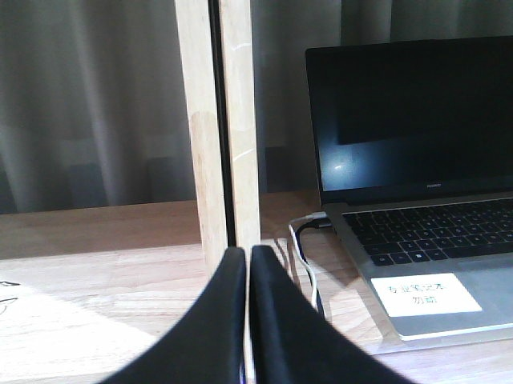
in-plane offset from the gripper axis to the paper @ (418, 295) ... right 150 mm; down 151 mm
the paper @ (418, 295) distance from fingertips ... 277 mm
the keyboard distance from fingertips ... 392 mm
